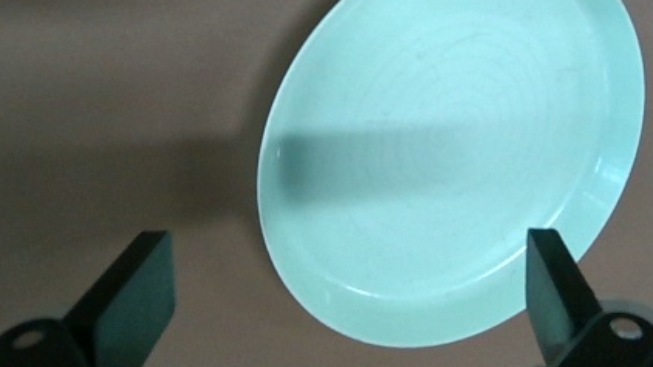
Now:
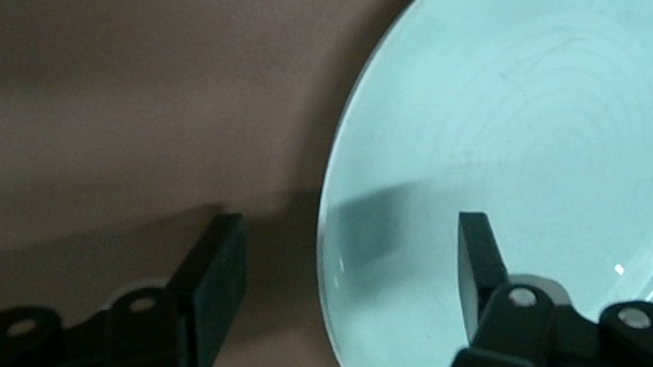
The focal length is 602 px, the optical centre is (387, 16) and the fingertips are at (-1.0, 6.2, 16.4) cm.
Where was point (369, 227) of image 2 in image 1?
[302, 160]
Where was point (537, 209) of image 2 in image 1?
[441, 162]
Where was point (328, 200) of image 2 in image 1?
[269, 137]
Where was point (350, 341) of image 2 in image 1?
[279, 239]
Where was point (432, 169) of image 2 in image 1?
[356, 122]
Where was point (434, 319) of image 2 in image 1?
[349, 236]
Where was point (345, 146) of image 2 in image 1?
[286, 98]
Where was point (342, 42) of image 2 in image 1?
[291, 19]
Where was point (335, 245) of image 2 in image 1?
[272, 169]
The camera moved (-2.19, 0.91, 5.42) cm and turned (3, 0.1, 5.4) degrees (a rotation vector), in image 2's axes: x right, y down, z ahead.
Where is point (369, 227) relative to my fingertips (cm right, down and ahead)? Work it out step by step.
In image 1: (302, 160)
Lens distortion: small
Corrected for the turn = (302, 160) rotated by (-3, -0.1, -5.4) degrees = (315, 201)
Shift in x = 315 - 369 = -54 px
Pixels from centre = 315 - 387 = -72 px
Depth = (focal length · move right - pixels from centre · move ahead) / shift = (602 · (-2.19) - (-72) · 5.42) / (-54) = (-1318.38 - (-390.24)) / (-54) = -928.14 / (-54) = 17.2 cm
Right of the camera = (x - centre x) · depth / focal length = (369 - 387) · 17.2 / 602 = -0.5 cm
Down from the camera = (y - centre y) · depth / focal length = (227 - 16) · 17.2 / 602 = 6.0 cm
Offset = (right, down, depth) - fingertips = (-0.5, 6.0, 17.2) - (-1.0, 6.2, 16.4) = (0.5, -0.2, 0.8) cm
Would the fingertips close on that exact spot? maybe
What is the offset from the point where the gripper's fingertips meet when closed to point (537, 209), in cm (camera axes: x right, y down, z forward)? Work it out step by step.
In image 1: (441, 162)
Lens distortion: small
Corrected for the turn = (441, 162) rotated by (-3, -0.1, -5.4) degrees = (456, 190)
Shift in x = 456 - 537 = -81 px
Pixels from centre = 456 - 387 = 69 px
Depth = (focal length · move right - pixels from centre · move ahead) / shift = (602 · (-2.19) - 69 · 5.42) / (-81) = (-1318.38 - 373.98) / (-81) = -1692.36 / (-81) = 20.9 cm
Right of the camera = (x - centre x) · depth / focal length = (537 - 387) · 20.9 / 602 = 5.2 cm
Down from the camera = (y - centre y) · depth / focal length = (209 - 16) · 20.9 / 602 = 6.7 cm
Offset = (right, down, depth) - fingertips = (5.2, 6.7, 20.9) - (-1.0, 6.2, 16.4) = (6.2, 0.5, 4.5) cm
Would the fingertips close on that exact spot? no
